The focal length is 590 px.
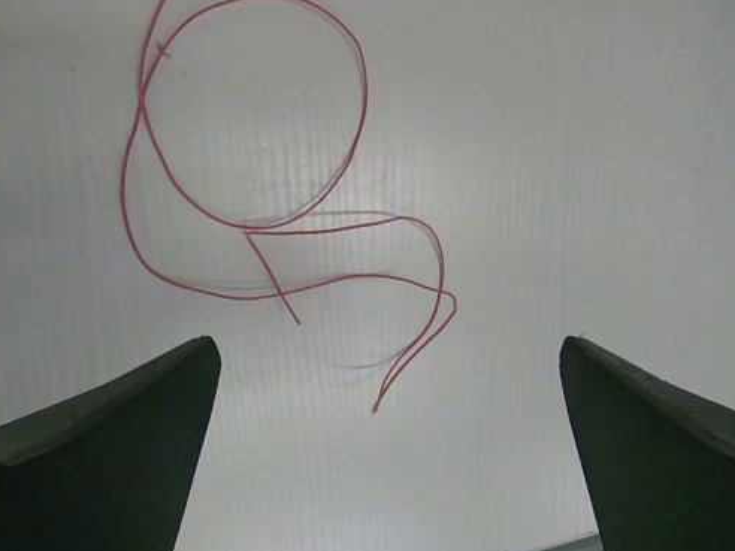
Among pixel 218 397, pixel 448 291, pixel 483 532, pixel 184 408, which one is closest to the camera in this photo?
pixel 184 408

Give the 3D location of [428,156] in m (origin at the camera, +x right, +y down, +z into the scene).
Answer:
(0.029, -0.056, 0.275)

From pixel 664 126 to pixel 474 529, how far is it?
24.9 cm

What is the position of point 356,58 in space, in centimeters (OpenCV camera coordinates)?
(-0.5, -9.4, 25.6)

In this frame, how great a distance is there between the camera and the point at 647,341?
343 mm

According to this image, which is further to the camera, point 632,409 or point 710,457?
point 632,409

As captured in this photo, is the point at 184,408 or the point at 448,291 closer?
the point at 184,408

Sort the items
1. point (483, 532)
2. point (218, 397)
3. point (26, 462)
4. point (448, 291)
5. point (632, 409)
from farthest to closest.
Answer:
point (483, 532) > point (448, 291) > point (218, 397) > point (632, 409) > point (26, 462)

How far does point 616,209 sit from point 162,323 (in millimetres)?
241

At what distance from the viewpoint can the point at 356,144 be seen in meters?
0.262

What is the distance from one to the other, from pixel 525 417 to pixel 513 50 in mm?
193

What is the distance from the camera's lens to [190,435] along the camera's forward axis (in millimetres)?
132

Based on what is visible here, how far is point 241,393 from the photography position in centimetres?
26.5

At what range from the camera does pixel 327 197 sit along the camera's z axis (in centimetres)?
26.3

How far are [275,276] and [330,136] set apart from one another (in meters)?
0.066

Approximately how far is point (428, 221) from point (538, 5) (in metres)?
0.118

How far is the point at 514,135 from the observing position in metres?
0.288

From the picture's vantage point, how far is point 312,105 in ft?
0.831

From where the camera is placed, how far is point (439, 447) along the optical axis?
30.6 centimetres

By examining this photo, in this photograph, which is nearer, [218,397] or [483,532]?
[218,397]

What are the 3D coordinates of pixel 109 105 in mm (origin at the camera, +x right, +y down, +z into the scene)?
(-98, -65, 228)

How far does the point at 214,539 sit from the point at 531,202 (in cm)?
22.5

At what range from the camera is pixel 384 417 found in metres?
0.292
